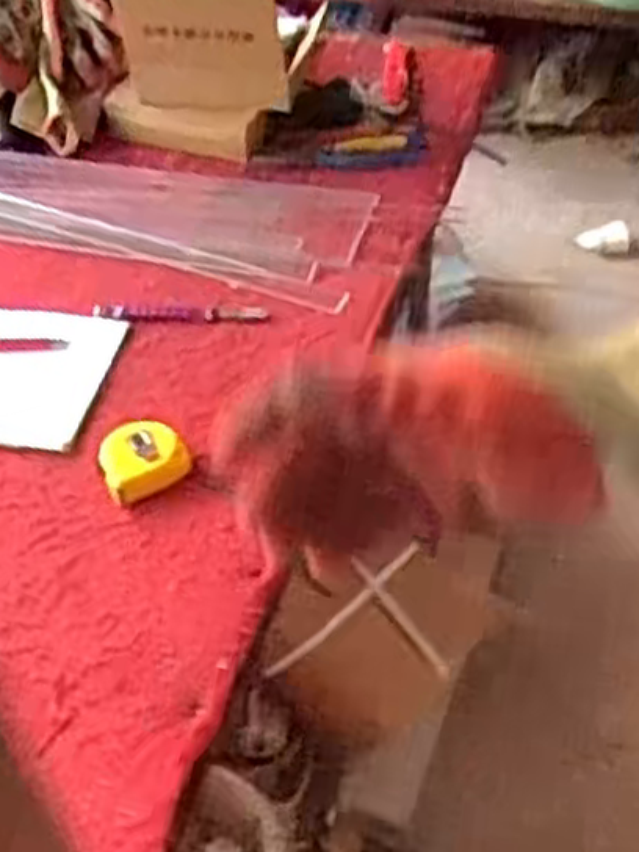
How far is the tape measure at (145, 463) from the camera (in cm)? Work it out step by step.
Endpoints: (103, 480), (186, 443)
Real span ≈ 7.8 cm
Span in the image = √((186 - 103)² + (480 - 443)²) = 91 px
Focal length ≈ 1140 px
Depth = focal length × real span / span in the image = 1140 × 7.8 / 91 = 97.7 cm
